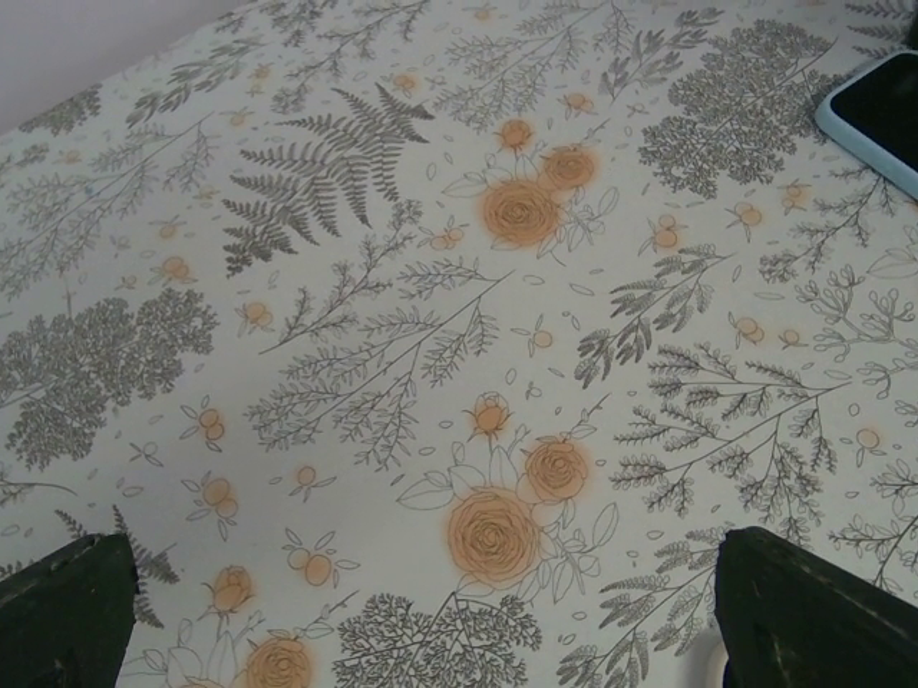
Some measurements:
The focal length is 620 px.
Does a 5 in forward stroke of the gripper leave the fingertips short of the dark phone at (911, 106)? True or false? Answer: True.
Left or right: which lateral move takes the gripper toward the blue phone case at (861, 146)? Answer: Right.
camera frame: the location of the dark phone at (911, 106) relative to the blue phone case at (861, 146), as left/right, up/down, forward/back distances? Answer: Right 1 in; up 1 in; forward 0 in.
